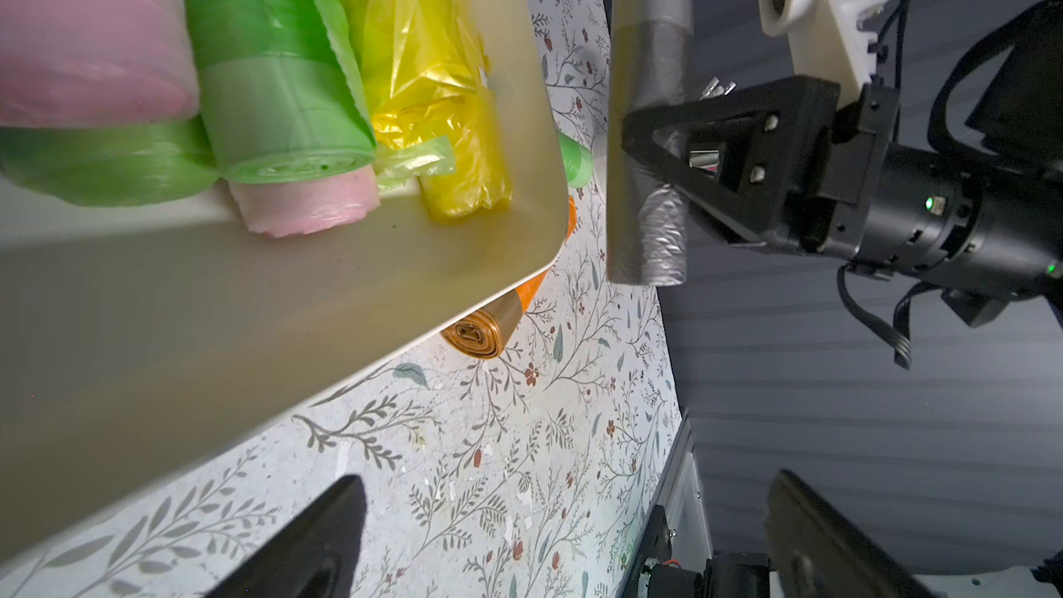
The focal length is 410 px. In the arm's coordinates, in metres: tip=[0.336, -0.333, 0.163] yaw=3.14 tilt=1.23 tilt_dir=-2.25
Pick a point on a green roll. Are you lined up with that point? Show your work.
Green roll: pixel (283, 101)
Where the gripper would land if it went straight down: (252, 465)
Offset right in the picture ≈ -0.052 m, after correcting for the viewing angle (in raw pixels, the point is right of the landing spot)
Offset up in the picture ≈ 0.093 m
Picture right, in the arm's axes = (cos(yaw), sin(yaw)) = (cos(3.14), sin(3.14)) = (-1.000, 0.002)
Picture up, in the arm's axes = (-sin(yaw), cos(yaw)) = (-0.002, -1.000)
Move = offset right * picture right + offset up * picture up = -0.052 * (-1.000, 0.002) + 0.093 * (-0.002, -1.000) = (0.052, -0.093) m
New position = tip + move = (0.336, -0.333) + (0.052, -0.093) = (0.388, -0.426) m
Distance to move = sqrt(0.052^2 + (-0.093)^2) = 0.107 m
Lined up (within 0.02 m)? 0.107 >= 0.02, so no
